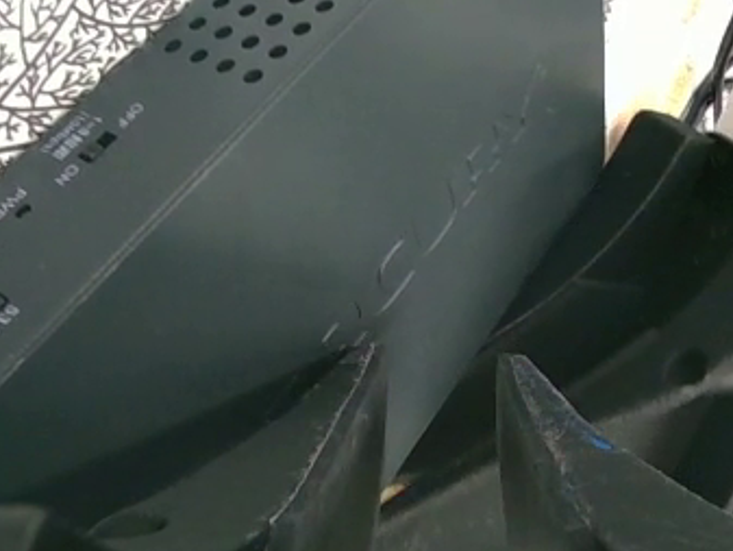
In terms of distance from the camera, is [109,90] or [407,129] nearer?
[109,90]

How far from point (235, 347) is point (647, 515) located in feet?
0.213

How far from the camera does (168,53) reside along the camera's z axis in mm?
116

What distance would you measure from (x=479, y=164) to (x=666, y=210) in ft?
0.203

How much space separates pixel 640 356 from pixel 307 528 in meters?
0.116

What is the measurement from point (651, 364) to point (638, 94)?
14.7cm

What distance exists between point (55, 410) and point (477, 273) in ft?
0.321

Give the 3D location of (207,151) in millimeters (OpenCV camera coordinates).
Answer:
(-19, -15, 106)

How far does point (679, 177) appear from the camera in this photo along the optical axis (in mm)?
195

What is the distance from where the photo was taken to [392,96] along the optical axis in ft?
0.426

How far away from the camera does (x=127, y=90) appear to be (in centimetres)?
11.3

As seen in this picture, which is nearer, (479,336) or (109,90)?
(109,90)

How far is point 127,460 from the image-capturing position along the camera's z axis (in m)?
0.112

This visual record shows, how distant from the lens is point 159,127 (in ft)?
0.359

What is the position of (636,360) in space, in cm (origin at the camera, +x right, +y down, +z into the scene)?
(5.6, 1.8, 17.4)

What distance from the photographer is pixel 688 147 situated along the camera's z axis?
0.193 m

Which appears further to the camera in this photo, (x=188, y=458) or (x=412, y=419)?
(x=412, y=419)

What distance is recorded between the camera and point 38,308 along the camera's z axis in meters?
0.097

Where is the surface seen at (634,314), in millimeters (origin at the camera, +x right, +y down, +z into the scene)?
(62, 9, 192)

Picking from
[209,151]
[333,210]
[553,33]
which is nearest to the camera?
[209,151]

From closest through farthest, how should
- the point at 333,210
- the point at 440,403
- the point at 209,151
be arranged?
the point at 209,151 → the point at 333,210 → the point at 440,403

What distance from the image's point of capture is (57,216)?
0.341 feet
